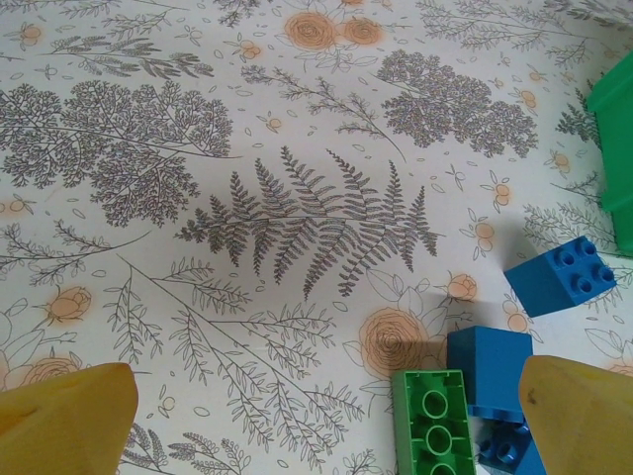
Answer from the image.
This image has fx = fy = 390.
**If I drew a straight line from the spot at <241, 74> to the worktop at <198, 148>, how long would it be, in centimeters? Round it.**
7 cm.

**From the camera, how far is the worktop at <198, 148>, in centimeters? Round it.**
25 cm.

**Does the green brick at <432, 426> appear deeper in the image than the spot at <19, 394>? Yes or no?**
Yes.

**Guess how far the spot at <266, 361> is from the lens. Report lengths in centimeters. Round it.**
20 cm.

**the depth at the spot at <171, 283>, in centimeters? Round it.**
21 cm.

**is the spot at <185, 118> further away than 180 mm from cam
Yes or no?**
Yes.

